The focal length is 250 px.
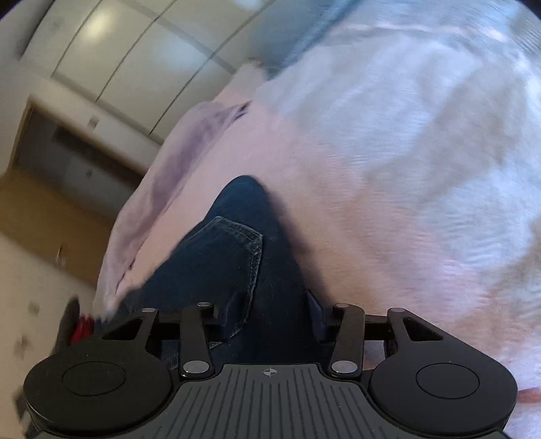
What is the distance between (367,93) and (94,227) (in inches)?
101.35

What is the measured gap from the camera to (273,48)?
555mm

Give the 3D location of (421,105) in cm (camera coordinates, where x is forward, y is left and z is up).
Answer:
(19.0, -14.6, 12.6)

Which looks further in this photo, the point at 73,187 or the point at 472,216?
the point at 73,187

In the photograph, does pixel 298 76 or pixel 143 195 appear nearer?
pixel 298 76

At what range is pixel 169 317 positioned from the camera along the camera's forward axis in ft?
0.286

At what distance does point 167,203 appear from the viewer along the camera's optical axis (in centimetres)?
73.6

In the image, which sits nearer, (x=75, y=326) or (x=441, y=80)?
(x=441, y=80)

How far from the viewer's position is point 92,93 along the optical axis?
1.485 m

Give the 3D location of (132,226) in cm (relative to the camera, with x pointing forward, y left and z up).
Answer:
(76.7, 47.7, 2.7)

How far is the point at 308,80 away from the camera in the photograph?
43.9 centimetres

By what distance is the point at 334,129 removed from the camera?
281 millimetres

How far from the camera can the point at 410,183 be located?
6.74 inches

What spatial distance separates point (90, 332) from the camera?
0.632 meters

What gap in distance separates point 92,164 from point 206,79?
1920 mm

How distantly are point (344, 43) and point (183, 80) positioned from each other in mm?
1780

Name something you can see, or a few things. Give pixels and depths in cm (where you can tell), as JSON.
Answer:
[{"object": "bedspread", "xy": [355, 236], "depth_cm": 19.1}, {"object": "wooden floor", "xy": [41, 209]}, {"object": "jeans", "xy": [233, 257]}]

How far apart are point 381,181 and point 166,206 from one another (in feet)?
2.258
